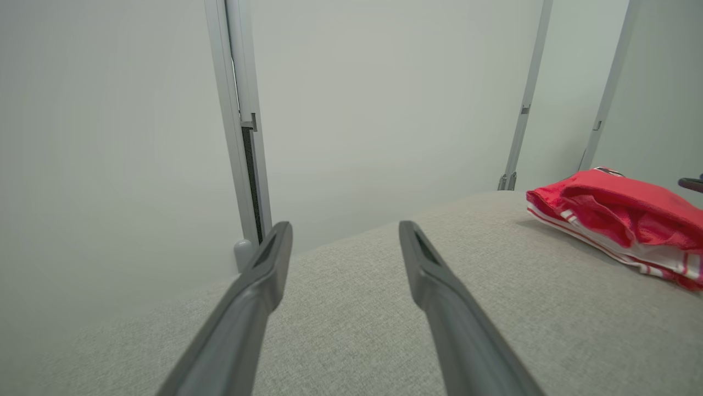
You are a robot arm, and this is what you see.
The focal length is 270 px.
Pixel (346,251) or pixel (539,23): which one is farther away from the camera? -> pixel (539,23)
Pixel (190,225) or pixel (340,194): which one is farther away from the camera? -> pixel (340,194)
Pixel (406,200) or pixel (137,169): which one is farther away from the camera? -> pixel (406,200)
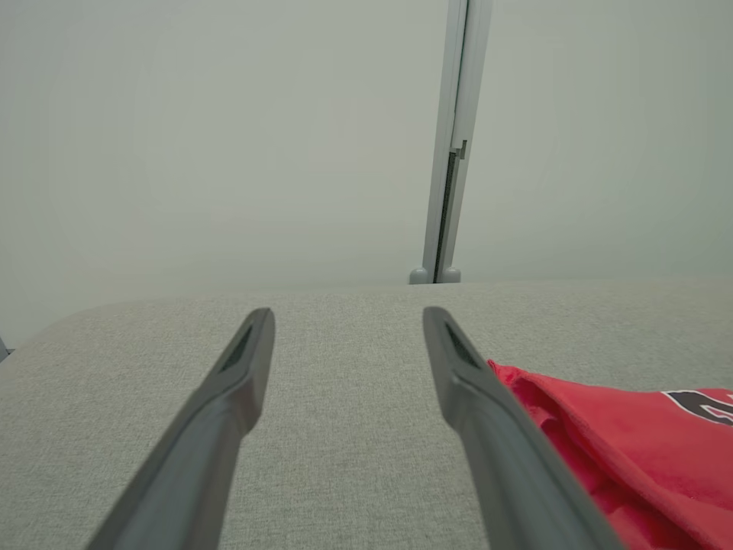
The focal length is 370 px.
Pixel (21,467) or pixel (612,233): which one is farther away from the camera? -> pixel (612,233)
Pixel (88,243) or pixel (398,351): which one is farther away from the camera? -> pixel (88,243)
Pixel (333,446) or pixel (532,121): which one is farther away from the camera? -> pixel (532,121)
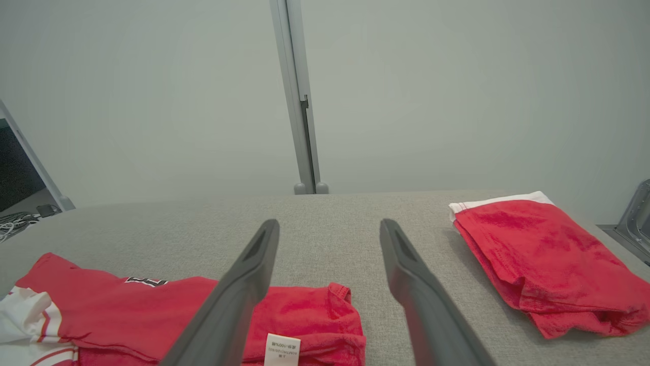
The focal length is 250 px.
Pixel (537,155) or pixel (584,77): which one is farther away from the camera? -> pixel (537,155)
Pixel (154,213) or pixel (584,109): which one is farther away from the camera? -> pixel (584,109)
